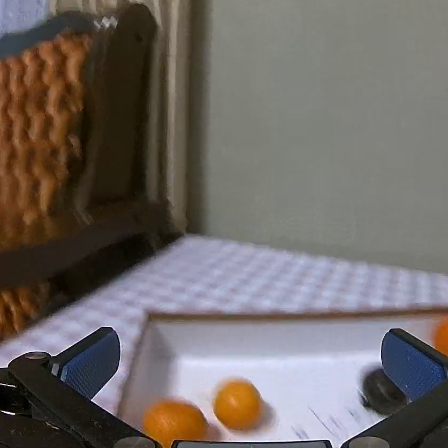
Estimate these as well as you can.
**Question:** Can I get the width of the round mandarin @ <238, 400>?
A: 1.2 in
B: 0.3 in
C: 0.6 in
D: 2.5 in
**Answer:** A

